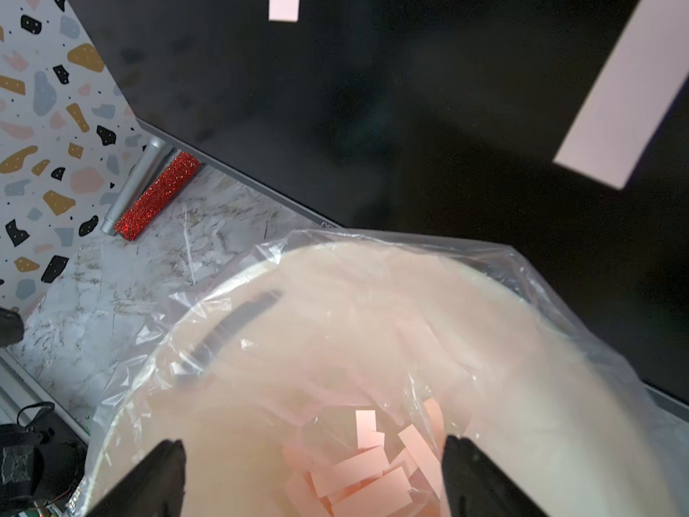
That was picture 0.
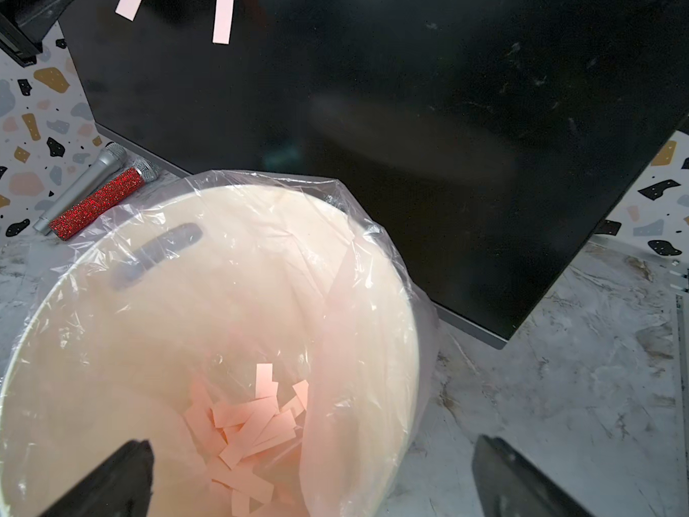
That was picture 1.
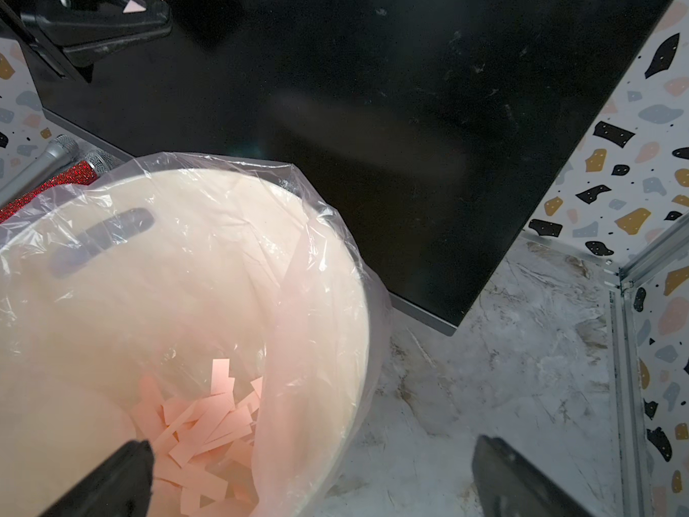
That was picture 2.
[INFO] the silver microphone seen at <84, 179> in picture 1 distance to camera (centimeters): 67.2
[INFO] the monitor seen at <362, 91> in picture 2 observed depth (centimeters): 25.1
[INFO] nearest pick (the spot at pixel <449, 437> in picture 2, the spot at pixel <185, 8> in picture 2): spot at pixel <185, 8> in picture 2
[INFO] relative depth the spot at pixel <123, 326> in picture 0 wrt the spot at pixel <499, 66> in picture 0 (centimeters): 38.4
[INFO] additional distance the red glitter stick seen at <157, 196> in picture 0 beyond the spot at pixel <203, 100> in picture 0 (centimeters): 29.4
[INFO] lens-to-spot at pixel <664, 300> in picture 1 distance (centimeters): 59.0
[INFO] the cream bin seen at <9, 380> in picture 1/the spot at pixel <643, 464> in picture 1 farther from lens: spot at pixel <643, 464> in picture 1
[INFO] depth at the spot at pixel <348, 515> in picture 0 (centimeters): 31.0
